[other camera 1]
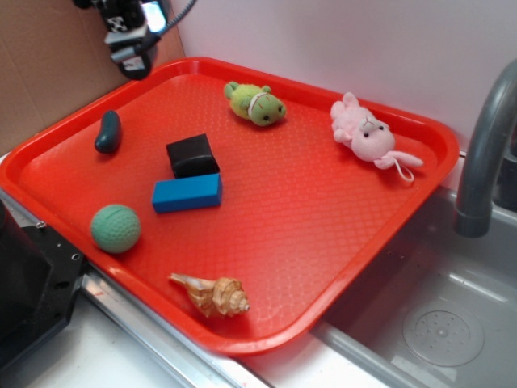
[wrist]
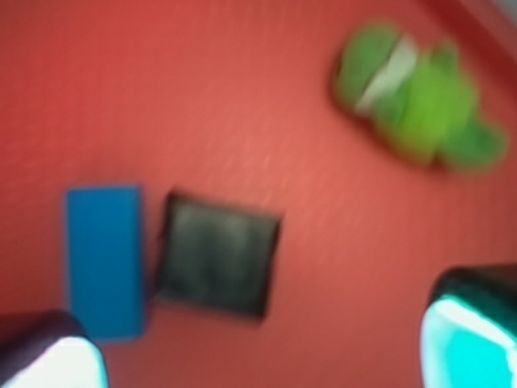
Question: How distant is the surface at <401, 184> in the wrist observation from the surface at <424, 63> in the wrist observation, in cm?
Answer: The distance is about 5.4 cm.

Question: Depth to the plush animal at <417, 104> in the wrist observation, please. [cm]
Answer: Approximately 16.8 cm.

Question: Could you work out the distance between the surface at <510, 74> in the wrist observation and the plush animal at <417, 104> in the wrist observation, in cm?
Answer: Around 6.4 cm.

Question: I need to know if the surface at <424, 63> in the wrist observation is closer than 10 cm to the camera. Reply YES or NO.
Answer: NO

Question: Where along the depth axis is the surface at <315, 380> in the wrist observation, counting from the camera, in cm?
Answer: Maybe 18.6 cm.

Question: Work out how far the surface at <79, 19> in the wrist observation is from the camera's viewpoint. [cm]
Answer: The depth is 18.9 cm.

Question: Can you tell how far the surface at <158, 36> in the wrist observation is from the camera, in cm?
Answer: 19.1 cm or so.

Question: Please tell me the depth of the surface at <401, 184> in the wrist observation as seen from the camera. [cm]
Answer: The camera is 19.4 cm from the surface at <401, 184> in the wrist observation.

